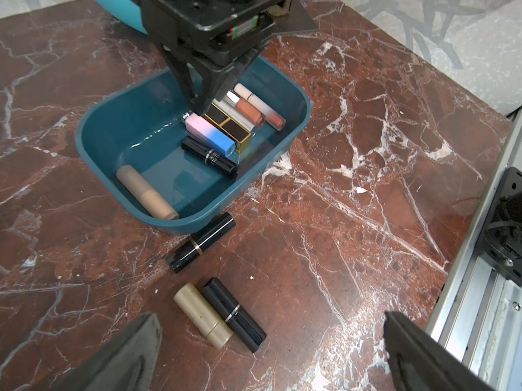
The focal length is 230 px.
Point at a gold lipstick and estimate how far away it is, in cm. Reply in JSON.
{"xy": [204, 319], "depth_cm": 21.9}
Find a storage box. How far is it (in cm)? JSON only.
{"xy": [140, 144], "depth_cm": 30.1}
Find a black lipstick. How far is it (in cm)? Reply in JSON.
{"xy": [233, 314], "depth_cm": 22.5}
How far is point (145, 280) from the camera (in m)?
0.240
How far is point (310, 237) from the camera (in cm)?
29.3
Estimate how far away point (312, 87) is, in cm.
41.9
